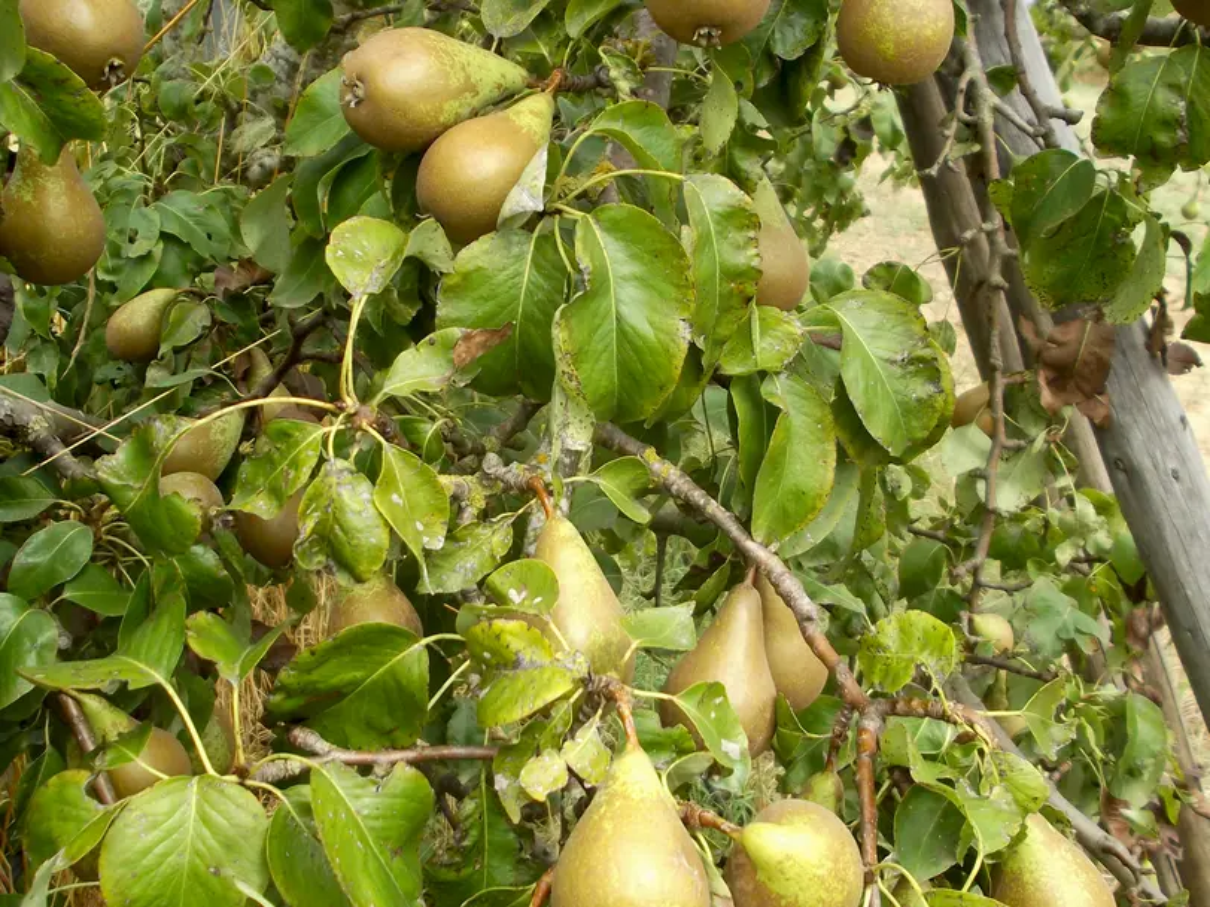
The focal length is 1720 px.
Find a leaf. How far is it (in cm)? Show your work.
Location: (628, 313)
Endpoints: (626, 422), (629, 206)
Size in pixels = √((629 − 626)² + (422 − 206)²) = 216 px
Physical size ≈ 9.9 cm
Distance from the camera = focal length × physical size / size in pixels = 1720 × 9.9 / 216 = 78.8 cm
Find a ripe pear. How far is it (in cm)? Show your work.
Location: (420, 87)
Endpoints: (340, 99), (528, 73)
Size in pixels = √((528 − 340)² + (99 − 73)²) = 190 px
Physical size ≈ 9.1 cm
Distance from the camera = focal length × physical size / size in pixels = 1720 × 9.1 / 190 = 82.4 cm
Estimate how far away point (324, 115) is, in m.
0.956
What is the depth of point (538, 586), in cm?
72.6
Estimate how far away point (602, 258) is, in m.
0.789
